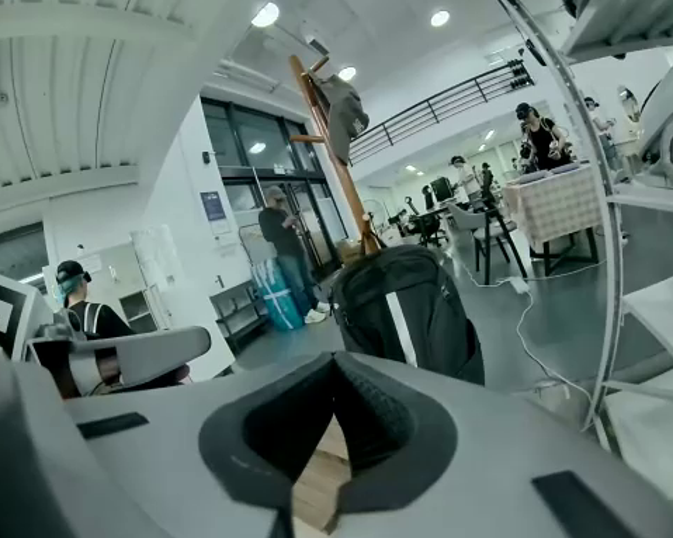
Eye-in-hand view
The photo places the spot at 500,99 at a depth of 3.29 m.
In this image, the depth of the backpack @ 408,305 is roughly 0.44 m.
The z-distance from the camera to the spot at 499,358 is 0.92 m.
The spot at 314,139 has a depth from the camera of 0.51 m.
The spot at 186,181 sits 2.39 m from the camera.
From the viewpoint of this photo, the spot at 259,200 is 3.71 m away.
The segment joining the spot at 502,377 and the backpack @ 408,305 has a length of 0.85 m.
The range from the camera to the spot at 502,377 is 0.81 m.
